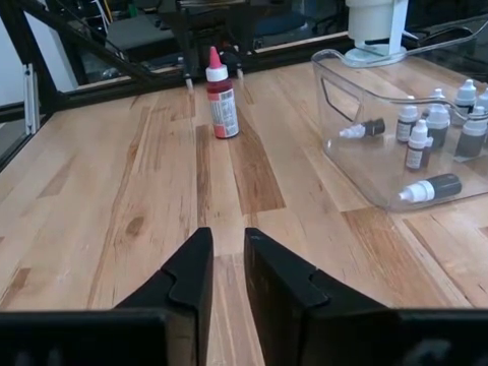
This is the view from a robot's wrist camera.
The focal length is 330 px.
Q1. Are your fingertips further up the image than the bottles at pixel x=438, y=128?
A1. no

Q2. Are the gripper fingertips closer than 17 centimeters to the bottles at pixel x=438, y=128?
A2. no

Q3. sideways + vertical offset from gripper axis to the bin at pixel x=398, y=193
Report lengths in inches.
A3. 6.6 inches to the right, 2.1 inches down

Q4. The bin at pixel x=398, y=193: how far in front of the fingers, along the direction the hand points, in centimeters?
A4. 17.2 centimeters

